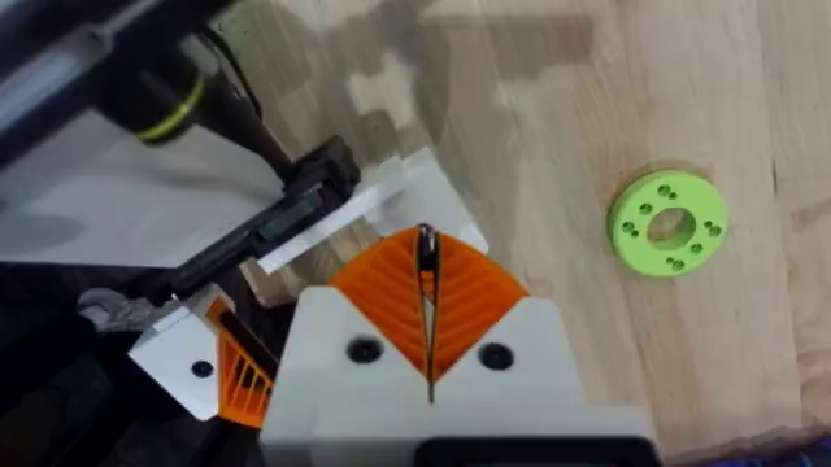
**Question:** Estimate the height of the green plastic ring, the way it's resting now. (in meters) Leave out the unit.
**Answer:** 0.021

